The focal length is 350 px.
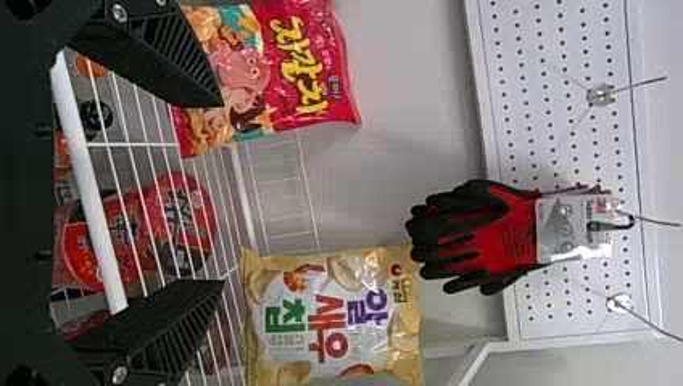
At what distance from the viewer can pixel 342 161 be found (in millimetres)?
500

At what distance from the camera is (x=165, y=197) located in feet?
1.442

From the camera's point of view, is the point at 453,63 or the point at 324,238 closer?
the point at 453,63

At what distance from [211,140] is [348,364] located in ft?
1.025

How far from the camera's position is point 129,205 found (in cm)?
41.9

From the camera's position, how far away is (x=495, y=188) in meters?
0.390

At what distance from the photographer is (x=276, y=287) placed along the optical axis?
44.5cm

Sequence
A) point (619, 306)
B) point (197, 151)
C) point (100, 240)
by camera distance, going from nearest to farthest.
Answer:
point (100, 240) < point (197, 151) < point (619, 306)

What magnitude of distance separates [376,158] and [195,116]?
0.238m

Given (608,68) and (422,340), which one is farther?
(422,340)

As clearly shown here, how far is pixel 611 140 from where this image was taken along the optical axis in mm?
437

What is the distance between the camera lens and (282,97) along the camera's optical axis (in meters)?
0.410

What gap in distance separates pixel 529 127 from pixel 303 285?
35.4 centimetres

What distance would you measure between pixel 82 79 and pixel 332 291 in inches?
17.17

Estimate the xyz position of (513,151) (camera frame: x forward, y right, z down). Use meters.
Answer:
(0.454, 0.216, -0.052)

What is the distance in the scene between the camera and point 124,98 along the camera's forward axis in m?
0.495

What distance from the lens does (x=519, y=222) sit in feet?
1.302

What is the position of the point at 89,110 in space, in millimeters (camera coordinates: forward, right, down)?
(444, -330, -104)

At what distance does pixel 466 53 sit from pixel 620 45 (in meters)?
0.180

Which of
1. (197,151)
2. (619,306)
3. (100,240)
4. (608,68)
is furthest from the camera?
(619,306)

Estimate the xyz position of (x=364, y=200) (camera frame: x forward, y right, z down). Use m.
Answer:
(0.504, 0.026, 0.013)

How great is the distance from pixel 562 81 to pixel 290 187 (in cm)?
38.5

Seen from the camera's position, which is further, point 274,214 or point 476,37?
point 274,214
